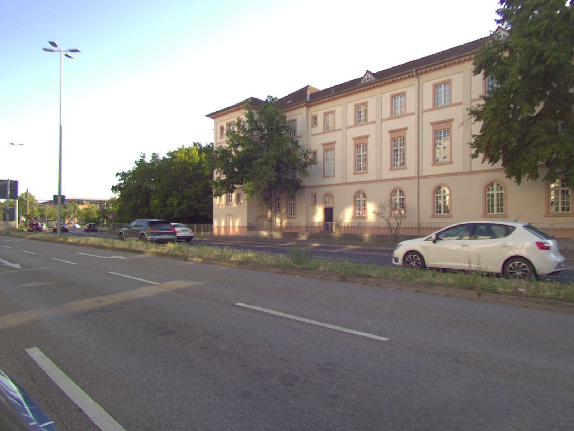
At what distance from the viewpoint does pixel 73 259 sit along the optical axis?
15.1 metres

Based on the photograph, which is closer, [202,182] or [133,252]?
[133,252]

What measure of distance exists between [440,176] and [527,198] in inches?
227

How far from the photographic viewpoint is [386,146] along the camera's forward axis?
29.1 meters

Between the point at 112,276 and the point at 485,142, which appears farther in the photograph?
the point at 485,142

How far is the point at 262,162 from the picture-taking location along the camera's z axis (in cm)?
3058

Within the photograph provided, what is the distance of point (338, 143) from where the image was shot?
3260cm

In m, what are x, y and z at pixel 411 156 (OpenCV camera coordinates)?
(9.71, -4.51, 27.50)

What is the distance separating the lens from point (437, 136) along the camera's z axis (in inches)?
1037

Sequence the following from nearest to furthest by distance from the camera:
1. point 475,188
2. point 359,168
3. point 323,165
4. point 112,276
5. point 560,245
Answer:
1. point 560,245
2. point 112,276
3. point 475,188
4. point 359,168
5. point 323,165

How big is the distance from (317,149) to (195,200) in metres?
17.3

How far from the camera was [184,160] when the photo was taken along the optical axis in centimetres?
4505

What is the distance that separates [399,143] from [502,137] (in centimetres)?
1187

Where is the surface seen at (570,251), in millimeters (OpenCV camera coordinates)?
(5839, 720, 7131)

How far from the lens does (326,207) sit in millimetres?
33334

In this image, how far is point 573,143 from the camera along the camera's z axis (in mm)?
15523

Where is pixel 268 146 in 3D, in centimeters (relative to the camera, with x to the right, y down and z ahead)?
(-178, -633, 3409)

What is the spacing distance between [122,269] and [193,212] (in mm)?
33406

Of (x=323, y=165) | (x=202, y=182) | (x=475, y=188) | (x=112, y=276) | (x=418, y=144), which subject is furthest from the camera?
(x=202, y=182)

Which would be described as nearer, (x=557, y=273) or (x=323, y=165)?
(x=557, y=273)

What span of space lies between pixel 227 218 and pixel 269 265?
27.4 metres

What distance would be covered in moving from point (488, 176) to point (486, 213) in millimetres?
2384

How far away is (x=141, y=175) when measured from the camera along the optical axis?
48.6m
